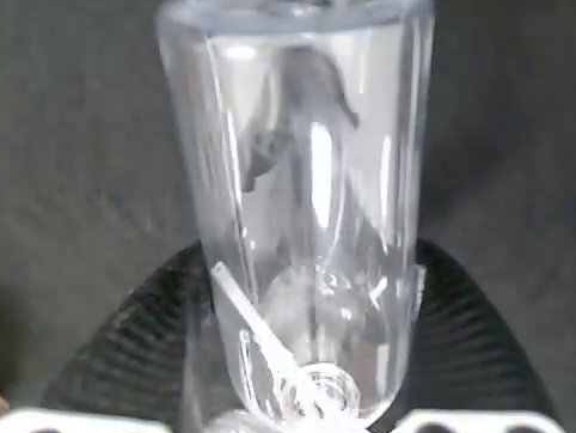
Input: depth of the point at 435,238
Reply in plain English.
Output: The camera is 5.2 inches from the point at 435,238.
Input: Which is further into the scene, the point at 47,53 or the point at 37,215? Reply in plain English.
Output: The point at 37,215.
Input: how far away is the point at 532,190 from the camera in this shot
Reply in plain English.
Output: Its depth is about 4.8 inches.
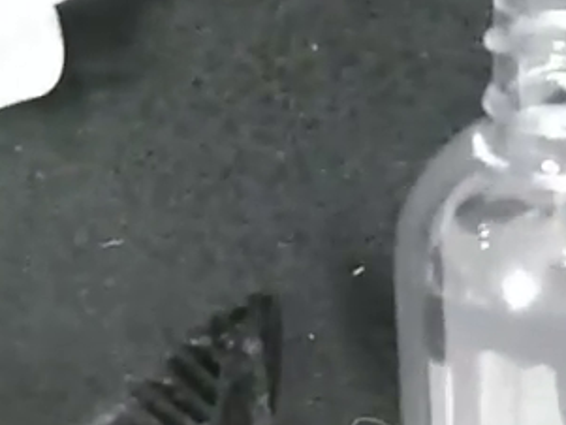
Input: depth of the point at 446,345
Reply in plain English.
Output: The camera is 4.5 inches from the point at 446,345.
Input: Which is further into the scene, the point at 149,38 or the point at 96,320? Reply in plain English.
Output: The point at 96,320.
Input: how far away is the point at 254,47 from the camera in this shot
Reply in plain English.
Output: Its depth is about 4.7 inches.
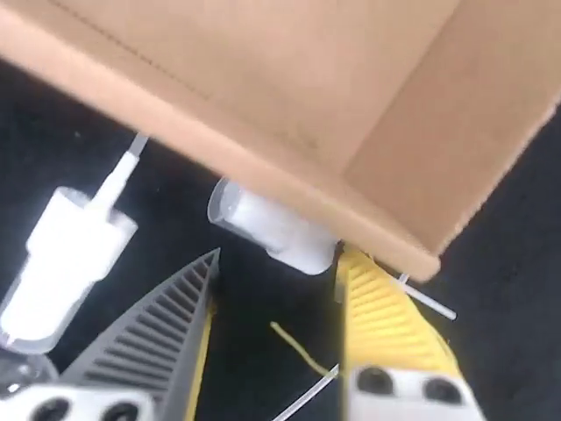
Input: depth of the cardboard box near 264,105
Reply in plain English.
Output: The camera is 5.0 inches from the cardboard box near 264,105.
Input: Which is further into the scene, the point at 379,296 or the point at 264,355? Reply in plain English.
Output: The point at 264,355.
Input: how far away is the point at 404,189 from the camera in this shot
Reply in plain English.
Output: Its depth is about 4.5 inches.
